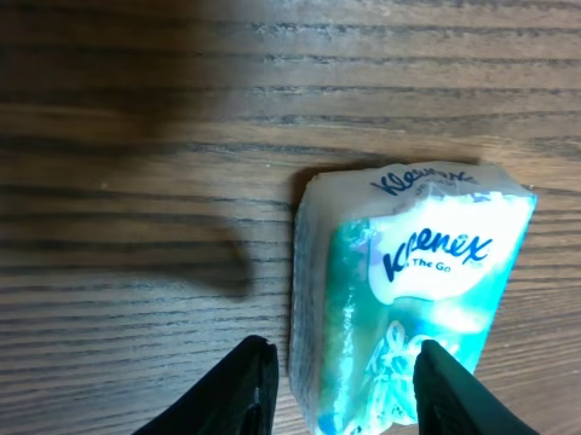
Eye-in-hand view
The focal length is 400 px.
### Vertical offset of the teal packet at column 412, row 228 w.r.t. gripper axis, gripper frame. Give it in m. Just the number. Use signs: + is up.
+0.035

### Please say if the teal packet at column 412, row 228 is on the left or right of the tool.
right

